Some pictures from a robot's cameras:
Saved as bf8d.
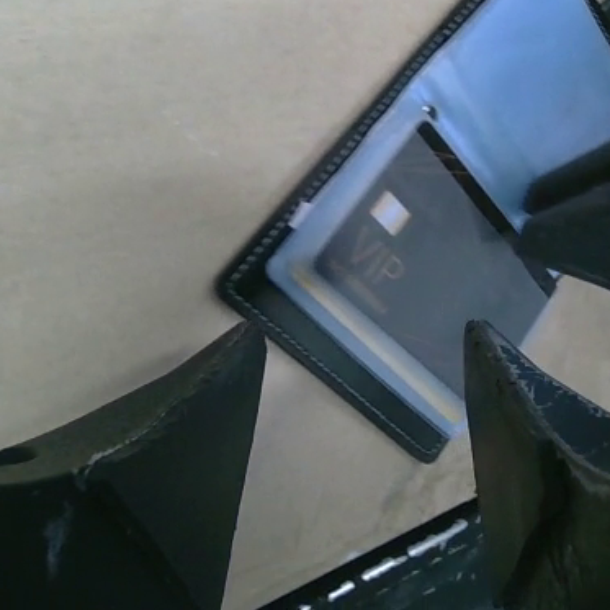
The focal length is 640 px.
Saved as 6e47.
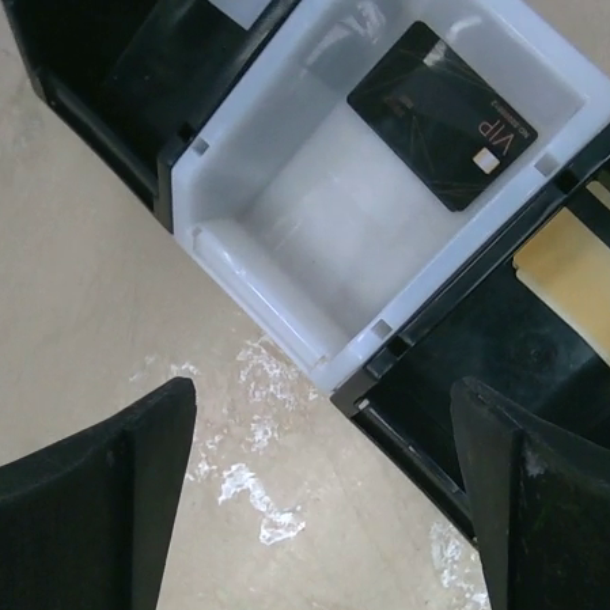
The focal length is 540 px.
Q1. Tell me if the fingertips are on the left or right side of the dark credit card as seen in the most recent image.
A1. left

